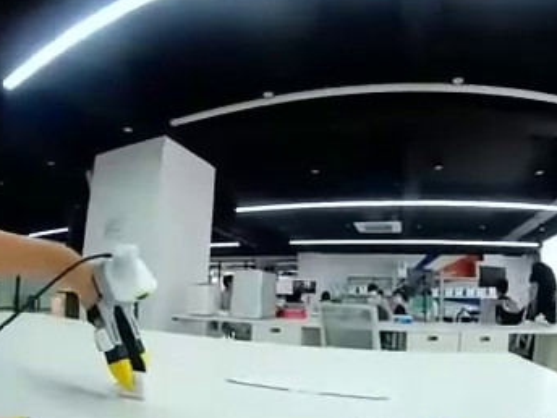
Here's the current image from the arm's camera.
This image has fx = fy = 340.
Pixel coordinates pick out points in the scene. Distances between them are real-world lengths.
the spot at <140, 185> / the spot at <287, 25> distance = 2.17 m
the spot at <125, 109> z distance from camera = 3.12 m
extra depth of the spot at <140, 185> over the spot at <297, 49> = 0.81 m
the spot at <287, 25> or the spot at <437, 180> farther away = the spot at <437, 180>
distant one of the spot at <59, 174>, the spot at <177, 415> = the spot at <59, 174>
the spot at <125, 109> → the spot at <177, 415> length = 3.35 m
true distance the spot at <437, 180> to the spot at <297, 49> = 2.95 m
